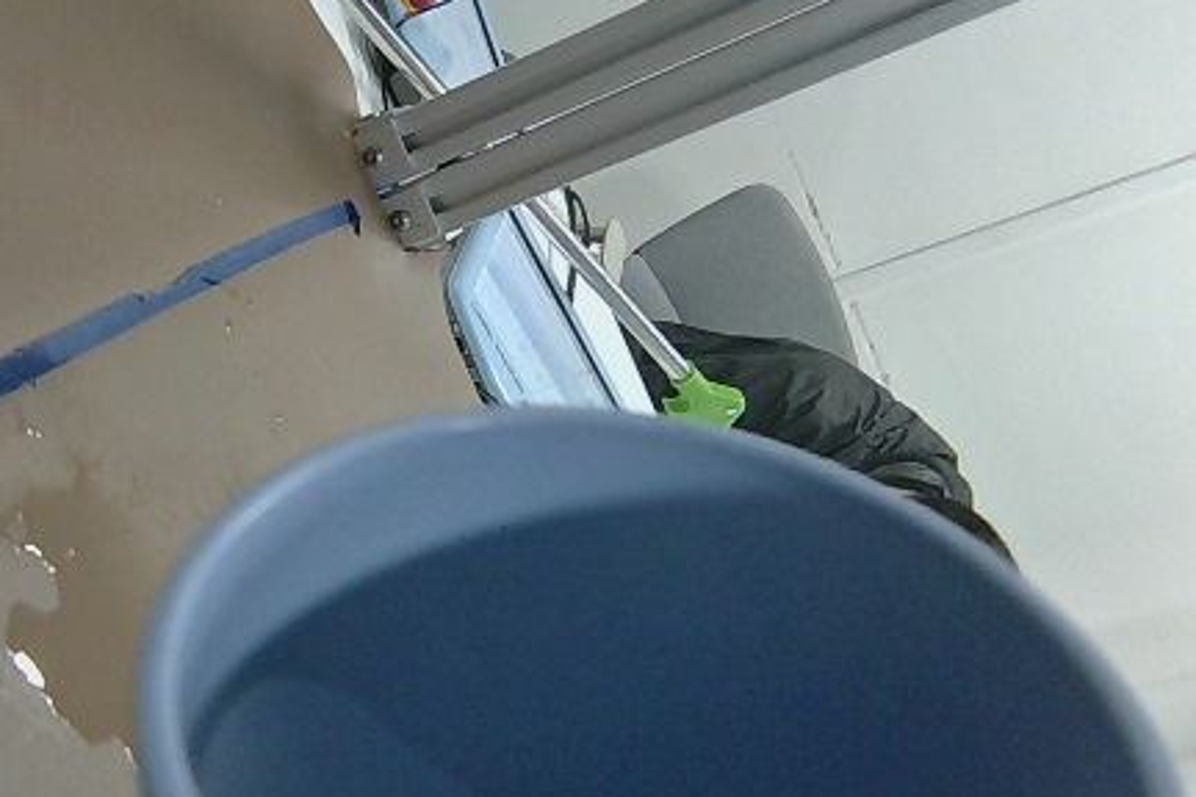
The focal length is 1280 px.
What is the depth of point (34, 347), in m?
0.372
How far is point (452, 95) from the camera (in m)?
0.601
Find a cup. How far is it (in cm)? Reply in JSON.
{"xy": [643, 715], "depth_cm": 15.1}
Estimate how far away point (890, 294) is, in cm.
247.8
